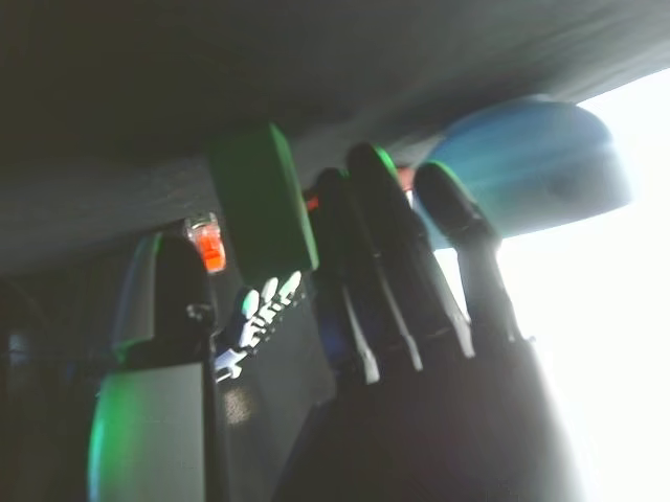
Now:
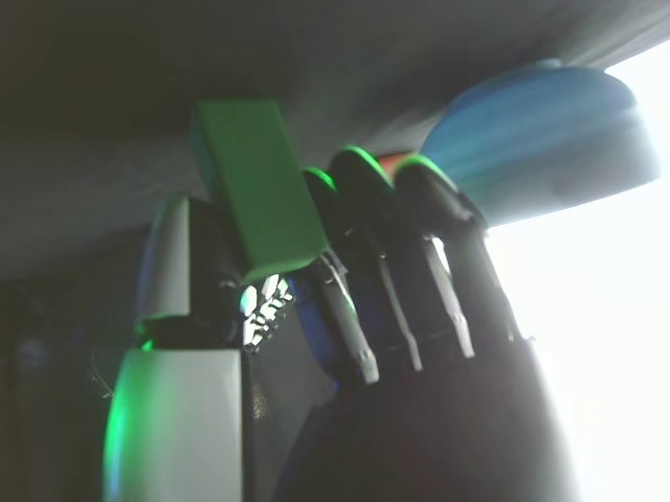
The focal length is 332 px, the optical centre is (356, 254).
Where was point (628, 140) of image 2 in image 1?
[607, 169]
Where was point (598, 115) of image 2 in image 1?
[581, 146]
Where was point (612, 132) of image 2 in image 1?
[594, 161]
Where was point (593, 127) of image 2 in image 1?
[577, 156]
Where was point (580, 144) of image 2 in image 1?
[566, 171]
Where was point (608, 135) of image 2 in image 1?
[590, 164]
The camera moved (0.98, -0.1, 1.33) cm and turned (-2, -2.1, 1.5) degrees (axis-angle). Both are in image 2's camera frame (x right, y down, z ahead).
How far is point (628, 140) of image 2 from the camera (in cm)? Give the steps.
Same point in image 1: (607, 169)
Lens distortion: too large to triangulate
Depth ≈ 13.4 cm
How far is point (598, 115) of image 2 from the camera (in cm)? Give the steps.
Same point in image 1: (581, 146)
Lens distortion: too large to triangulate
Depth ≈ 13.7 cm
